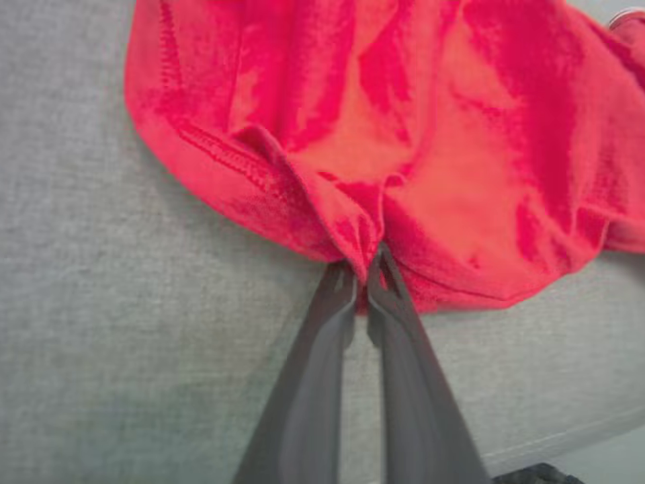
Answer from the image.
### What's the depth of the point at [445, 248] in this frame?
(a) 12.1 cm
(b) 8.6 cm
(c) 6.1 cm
(a)

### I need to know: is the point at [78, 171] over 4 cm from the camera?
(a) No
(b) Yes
(b)

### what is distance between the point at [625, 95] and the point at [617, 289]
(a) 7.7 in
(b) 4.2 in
(b)

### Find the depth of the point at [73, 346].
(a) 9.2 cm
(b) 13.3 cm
(a)

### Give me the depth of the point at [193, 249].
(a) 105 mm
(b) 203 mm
(a)

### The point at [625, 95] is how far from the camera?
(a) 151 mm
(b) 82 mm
(a)

